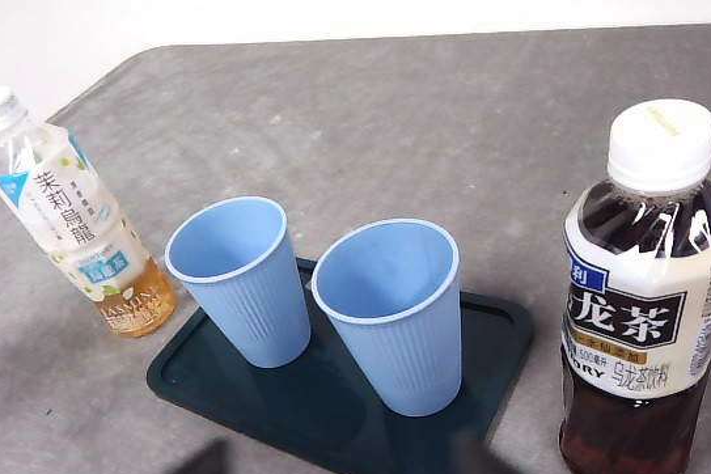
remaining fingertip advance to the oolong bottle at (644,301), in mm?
93 millimeters
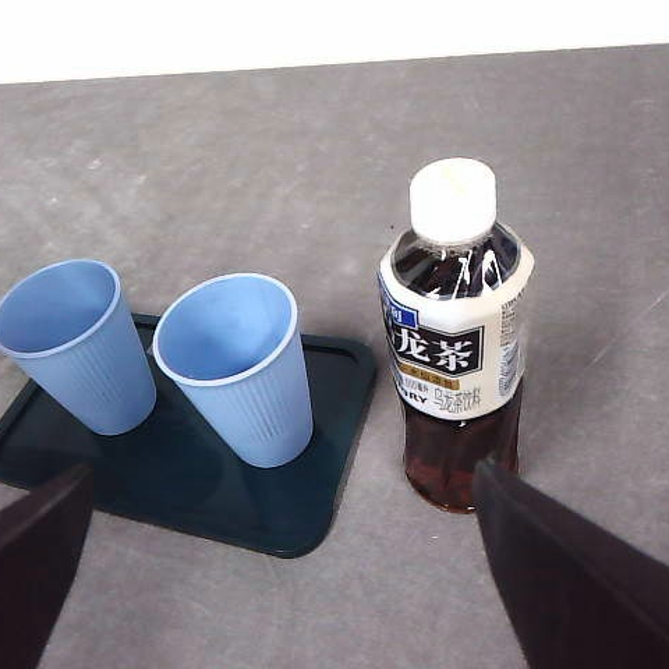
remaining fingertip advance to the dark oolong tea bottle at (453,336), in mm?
124 millimeters
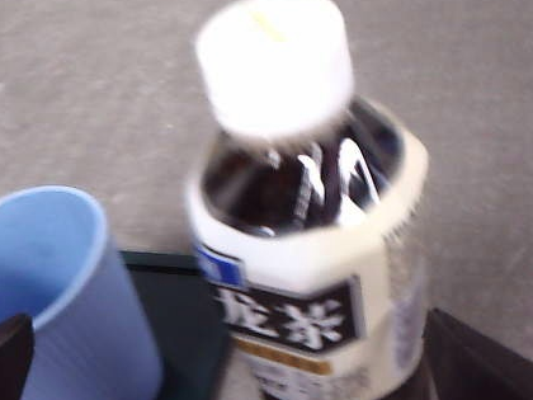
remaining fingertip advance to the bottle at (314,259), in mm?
9 millimeters
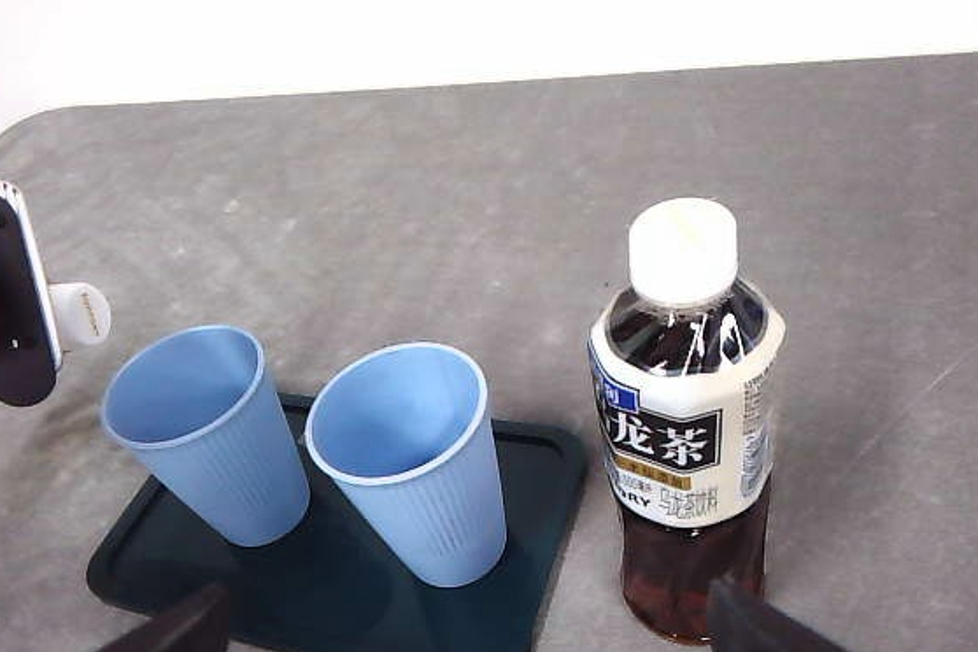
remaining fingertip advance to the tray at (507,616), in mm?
216 millimeters
